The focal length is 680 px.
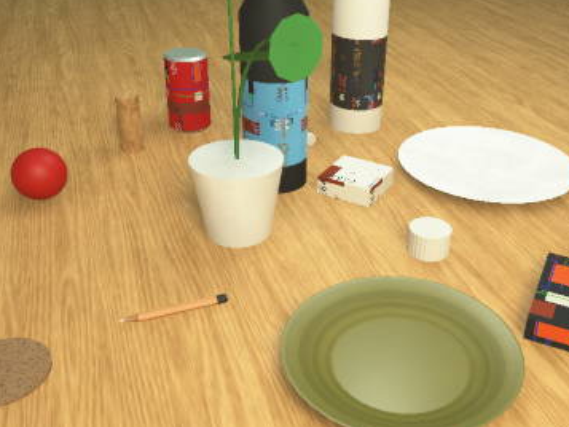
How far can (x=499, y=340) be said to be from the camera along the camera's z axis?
627mm

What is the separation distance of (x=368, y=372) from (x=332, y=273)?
0.16 meters

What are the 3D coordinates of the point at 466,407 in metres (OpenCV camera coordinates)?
(0.155, 0.164, 0.567)

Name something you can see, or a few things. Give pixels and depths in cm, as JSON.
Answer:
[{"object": "pencil", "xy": [177, 308], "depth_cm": 69.4}, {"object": "cap", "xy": [429, 239], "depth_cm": 76.2}, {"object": "bottle", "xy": [265, 91], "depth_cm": 85.0}, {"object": "ball", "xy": [39, 174], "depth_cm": 86.5}]

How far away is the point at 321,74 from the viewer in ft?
4.48

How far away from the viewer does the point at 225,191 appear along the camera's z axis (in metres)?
0.75

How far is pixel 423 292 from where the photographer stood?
2.279ft

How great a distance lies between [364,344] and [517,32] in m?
1.30

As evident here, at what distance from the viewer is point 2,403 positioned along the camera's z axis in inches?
23.36

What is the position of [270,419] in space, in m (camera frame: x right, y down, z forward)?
(-0.010, 0.172, 0.574)

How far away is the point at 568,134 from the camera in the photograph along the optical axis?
43.50 inches

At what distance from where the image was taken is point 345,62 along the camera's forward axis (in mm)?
1051

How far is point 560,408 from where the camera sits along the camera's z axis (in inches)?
22.64
